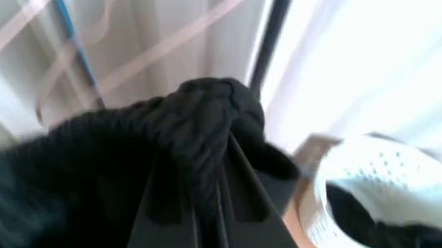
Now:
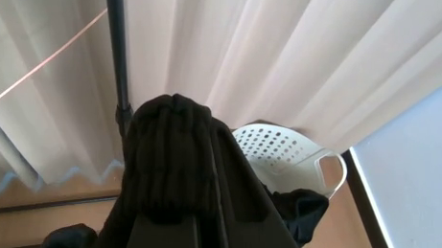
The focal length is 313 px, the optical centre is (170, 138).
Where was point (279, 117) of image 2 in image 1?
[404, 132]
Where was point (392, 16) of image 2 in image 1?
out of view
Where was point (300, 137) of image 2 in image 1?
[428, 161]
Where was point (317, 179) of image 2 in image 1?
out of view
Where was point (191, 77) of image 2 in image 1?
[313, 74]
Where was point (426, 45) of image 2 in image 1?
out of view
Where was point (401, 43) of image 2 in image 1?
out of view
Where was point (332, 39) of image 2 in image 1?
out of view
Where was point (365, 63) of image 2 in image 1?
out of view
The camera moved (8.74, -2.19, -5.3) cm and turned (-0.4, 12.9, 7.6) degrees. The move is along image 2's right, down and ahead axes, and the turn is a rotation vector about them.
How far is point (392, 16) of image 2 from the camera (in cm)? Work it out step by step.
In image 1: out of view, so can't triangulate
Estimated depth ~ 70.2 cm
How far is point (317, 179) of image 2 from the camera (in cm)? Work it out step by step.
In image 1: out of view, so can't triangulate
Estimated depth ~ 116.9 cm
